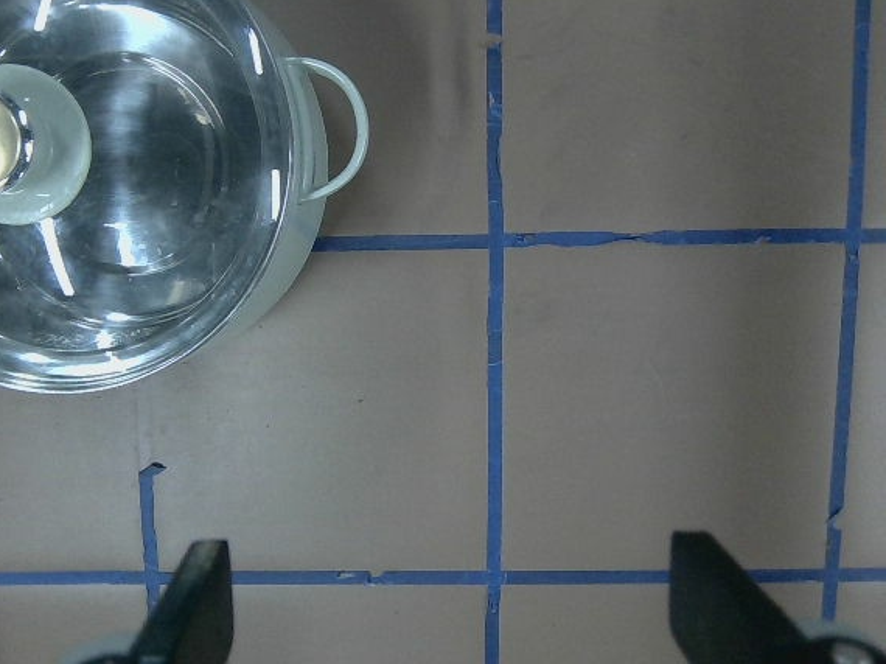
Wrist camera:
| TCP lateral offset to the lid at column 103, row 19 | Left by 161 millimeters. |
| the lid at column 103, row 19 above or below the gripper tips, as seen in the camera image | Above. |
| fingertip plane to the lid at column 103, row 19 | 227 millimeters. |
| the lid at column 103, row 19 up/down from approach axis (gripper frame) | Up by 178 millimeters. |
